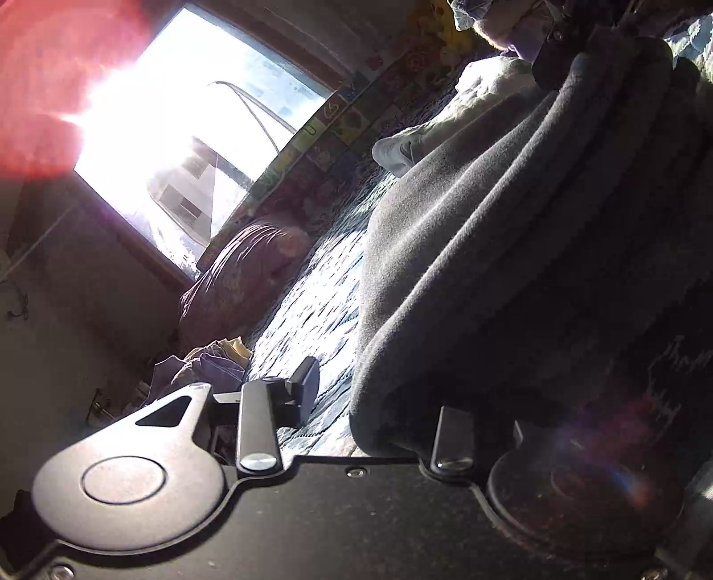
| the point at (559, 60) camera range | 0.10 m |
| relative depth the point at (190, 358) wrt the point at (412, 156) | 0.38 m |
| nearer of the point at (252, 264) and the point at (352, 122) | The point at (252, 264) |
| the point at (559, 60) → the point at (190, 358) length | 0.79 m |
